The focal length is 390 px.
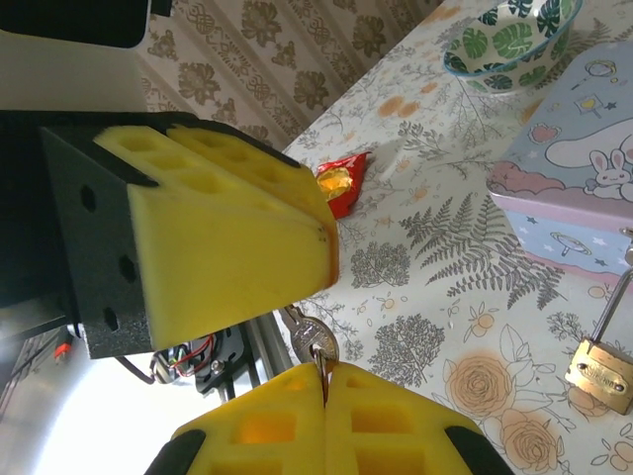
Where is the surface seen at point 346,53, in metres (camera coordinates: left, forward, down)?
(-0.049, 0.694, -0.331)

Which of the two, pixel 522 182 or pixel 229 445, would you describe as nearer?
pixel 229 445

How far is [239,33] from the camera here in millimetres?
621

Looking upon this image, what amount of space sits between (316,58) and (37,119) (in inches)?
25.67

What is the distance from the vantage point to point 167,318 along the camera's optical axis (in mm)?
78

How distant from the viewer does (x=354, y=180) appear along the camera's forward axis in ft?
1.459

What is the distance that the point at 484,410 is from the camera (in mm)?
230

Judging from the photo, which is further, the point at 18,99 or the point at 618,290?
the point at 618,290

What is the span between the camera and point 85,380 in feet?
1.934

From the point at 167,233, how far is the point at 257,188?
0.075 ft

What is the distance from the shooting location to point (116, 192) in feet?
0.251

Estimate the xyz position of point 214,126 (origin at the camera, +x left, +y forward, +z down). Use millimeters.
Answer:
(32, 118, -34)

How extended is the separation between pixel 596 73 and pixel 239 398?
27.8 centimetres

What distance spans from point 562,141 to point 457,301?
12.8 cm

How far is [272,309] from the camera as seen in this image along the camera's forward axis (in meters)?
0.081

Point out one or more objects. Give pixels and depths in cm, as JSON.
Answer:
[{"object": "small brass padlock", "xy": [602, 371], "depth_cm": 19.2}, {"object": "small silver key", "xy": [316, 339], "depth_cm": 9.6}]

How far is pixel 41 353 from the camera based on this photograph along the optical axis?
0.769m

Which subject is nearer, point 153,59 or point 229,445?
point 229,445
